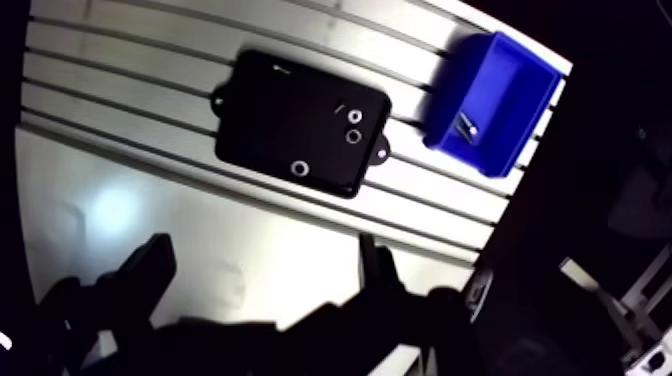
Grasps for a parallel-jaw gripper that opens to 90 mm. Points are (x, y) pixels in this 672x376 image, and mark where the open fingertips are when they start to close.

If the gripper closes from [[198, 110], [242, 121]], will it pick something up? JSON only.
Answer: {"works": true}

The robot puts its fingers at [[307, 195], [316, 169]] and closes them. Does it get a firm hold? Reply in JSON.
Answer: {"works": true}

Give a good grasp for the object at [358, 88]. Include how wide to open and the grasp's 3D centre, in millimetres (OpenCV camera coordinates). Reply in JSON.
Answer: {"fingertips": [[306, 105], [321, 60]], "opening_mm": 61, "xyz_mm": [-23, -144, 466]}

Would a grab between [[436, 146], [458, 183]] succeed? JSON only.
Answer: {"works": false, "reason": "finger_hits_object"}

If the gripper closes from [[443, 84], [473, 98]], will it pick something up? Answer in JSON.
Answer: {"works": true}

